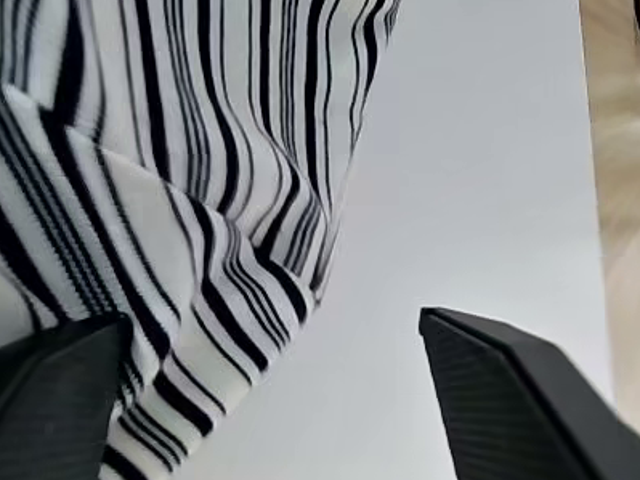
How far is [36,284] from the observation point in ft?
0.276

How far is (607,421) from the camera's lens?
0.062 m

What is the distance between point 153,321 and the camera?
0.098 meters

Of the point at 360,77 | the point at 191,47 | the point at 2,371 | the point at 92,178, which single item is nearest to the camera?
the point at 2,371

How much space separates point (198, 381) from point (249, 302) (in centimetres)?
2.7

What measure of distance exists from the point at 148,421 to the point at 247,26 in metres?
0.107

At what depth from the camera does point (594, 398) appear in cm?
6.5

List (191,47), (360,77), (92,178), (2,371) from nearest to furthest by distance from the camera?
(2,371) < (92,178) < (191,47) < (360,77)

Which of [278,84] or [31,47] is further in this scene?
[278,84]

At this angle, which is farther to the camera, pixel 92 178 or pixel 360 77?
pixel 360 77

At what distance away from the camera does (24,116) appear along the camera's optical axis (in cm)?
8.1

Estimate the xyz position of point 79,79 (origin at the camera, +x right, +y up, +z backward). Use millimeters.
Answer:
(-48, 32, -97)

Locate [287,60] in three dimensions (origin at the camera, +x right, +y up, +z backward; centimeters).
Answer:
(-1.0, 5.4, -15.0)

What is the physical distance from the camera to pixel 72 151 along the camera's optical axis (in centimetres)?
8.5

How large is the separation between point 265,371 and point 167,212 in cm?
5.2

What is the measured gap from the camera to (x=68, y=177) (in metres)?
0.084

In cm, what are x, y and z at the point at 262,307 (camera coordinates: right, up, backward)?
(-1.6, -1.9, -13.2)

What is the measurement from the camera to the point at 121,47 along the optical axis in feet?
0.355

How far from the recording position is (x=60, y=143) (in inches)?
3.30

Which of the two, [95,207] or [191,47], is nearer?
[95,207]

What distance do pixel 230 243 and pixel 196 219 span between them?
14 millimetres

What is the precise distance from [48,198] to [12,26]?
3.3 cm
